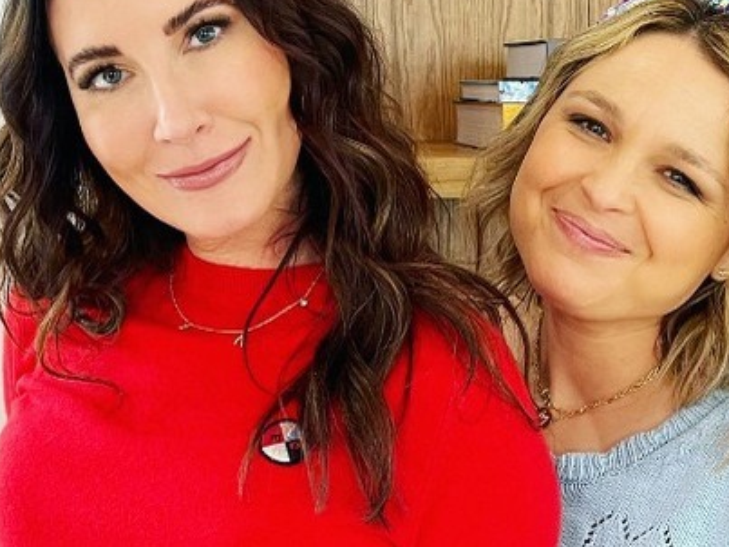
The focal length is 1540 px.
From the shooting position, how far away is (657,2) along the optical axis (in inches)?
55.8

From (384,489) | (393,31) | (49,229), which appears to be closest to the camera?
(384,489)

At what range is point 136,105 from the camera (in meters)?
1.23

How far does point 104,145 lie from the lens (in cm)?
126

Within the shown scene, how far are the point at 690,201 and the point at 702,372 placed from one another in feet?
0.59

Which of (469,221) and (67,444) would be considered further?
(469,221)

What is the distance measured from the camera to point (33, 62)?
4.26 ft

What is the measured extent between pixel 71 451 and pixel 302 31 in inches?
15.5

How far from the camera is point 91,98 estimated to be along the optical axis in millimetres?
1254

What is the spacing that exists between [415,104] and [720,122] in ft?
2.23

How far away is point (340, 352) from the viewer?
1248 millimetres

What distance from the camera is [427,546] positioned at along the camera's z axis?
1208 mm

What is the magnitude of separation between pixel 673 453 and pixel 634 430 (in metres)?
0.07

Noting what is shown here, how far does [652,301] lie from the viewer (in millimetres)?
1384

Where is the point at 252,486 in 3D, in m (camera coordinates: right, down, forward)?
(-0.09, 0.17, 1.22)

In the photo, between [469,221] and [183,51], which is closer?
[183,51]

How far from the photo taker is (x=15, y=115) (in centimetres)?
134

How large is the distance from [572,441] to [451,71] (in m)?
0.64

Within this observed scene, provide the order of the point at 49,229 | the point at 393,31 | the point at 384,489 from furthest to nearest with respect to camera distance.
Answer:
the point at 393,31 > the point at 49,229 > the point at 384,489

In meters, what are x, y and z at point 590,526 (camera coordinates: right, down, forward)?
(0.21, 0.23, 1.39)

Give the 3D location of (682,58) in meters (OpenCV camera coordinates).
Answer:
(0.28, -0.19, 1.36)

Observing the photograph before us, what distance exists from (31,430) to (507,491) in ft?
1.40
